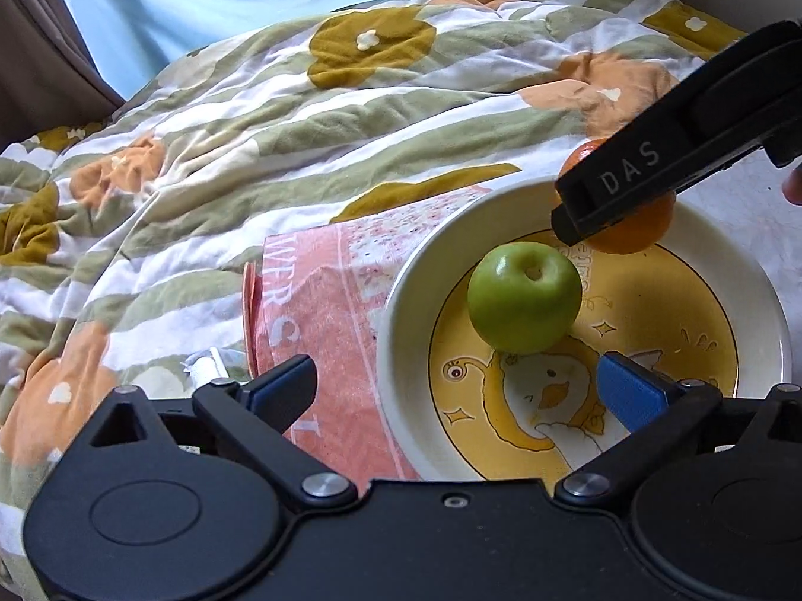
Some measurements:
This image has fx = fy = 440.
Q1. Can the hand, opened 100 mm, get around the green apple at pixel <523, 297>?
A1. Yes

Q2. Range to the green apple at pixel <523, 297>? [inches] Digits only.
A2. 7.3

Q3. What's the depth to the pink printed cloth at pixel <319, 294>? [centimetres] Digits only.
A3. 26.1

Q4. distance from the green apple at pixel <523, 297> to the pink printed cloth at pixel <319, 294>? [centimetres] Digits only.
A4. 13.4

